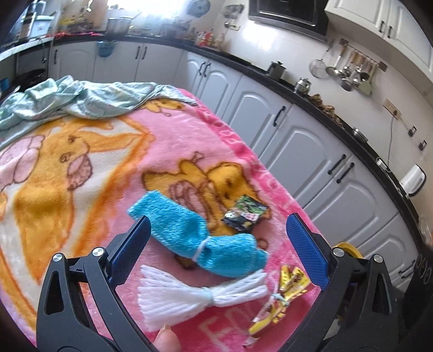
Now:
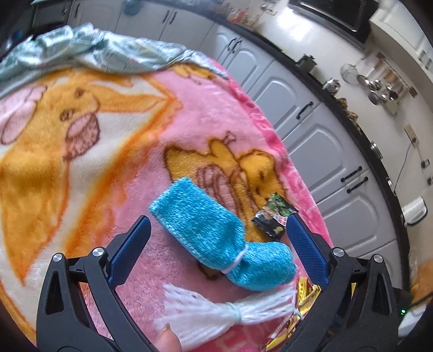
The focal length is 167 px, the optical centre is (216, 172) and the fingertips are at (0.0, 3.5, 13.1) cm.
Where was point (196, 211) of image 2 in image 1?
[162, 212]
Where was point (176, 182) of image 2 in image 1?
[147, 193]
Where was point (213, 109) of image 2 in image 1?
[182, 135]
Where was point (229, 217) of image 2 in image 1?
[191, 215]
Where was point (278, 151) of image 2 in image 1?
[247, 159]
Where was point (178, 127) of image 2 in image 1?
[152, 156]
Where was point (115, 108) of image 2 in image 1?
[101, 148]
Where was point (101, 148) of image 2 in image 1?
[94, 179]
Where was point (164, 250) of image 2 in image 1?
[147, 247]
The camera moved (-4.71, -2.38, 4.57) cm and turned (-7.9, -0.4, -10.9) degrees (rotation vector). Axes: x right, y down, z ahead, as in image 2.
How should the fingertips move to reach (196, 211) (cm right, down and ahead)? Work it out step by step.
In image 1: (162, 212)
Lens distortion: too large to triangulate
Depth ≈ 13.2 cm
Right of the camera ≈ -1.7 cm
Down from the camera ≈ 3.2 cm
From the fingertips = (right, down, depth) − fingertips = (-1.7, 3.2, 13.2) − (0.0, 3.5, 13.1) = (-1.7, -0.3, 0.1) cm
Is that point where the fingertips would close? yes
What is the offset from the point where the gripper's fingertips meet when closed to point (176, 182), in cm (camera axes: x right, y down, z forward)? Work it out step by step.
In image 1: (147, 193)
Lens distortion: too large to triangulate
Depth ≈ 13.7 cm
Right of the camera = (x − centre x) × depth ÷ focal length = (176 − 216) × 13.7 ÷ 167 = -3.3 cm
Down from the camera = (y − centre y) × depth ÷ focal length = (182 − 172) × 13.7 ÷ 167 = 0.8 cm
From the fingertips = (right, down, depth) − fingertips = (-3.3, 0.8, 13.7) − (0.0, 3.5, 13.1) = (-3.3, -2.7, 0.6) cm
Is that point where the fingertips would close? no
